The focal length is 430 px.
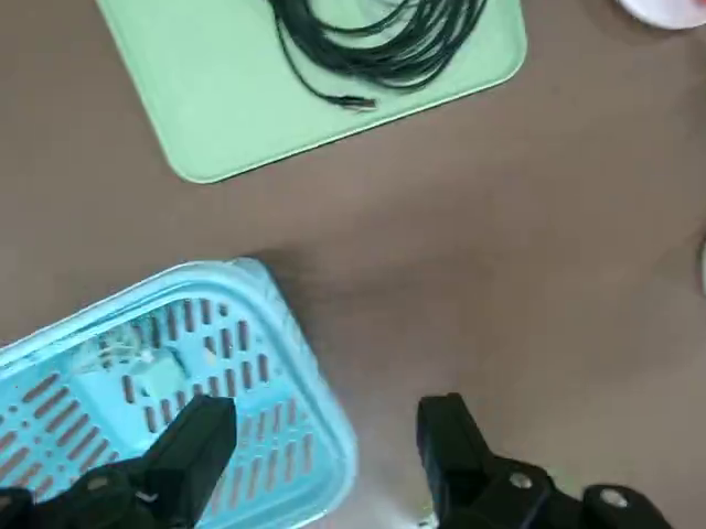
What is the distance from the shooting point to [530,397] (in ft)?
1.787

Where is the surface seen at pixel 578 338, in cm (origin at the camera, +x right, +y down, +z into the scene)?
(27.6, 8.7, 52.7)

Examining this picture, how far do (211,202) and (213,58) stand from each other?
14.1cm

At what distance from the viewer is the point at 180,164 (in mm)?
437

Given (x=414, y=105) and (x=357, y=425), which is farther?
(x=357, y=425)

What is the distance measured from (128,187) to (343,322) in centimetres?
27.3

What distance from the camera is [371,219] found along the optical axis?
46.9 centimetres

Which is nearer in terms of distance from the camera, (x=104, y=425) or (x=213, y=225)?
(x=213, y=225)

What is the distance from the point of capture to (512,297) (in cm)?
50.5

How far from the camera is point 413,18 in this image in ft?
1.349

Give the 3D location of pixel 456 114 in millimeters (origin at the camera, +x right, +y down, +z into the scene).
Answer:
(105, -163, 446)

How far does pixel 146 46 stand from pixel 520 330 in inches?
19.97

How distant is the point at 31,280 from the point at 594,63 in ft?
2.116

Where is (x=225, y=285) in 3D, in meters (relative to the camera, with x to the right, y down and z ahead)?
(-0.090, 0.012, 0.294)

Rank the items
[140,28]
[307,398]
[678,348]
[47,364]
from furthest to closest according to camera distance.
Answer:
[678,348] > [47,364] > [140,28] > [307,398]

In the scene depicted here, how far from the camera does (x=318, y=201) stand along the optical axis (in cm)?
46.0

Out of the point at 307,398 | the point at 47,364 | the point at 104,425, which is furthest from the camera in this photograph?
the point at 104,425

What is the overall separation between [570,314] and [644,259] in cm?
10.7

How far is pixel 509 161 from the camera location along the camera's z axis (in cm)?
46.3

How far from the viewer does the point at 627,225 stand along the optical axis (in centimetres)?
49.2

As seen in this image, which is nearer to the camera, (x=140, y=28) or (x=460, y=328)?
(x=140, y=28)

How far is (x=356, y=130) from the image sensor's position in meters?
0.443

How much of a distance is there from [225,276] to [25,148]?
0.302 metres
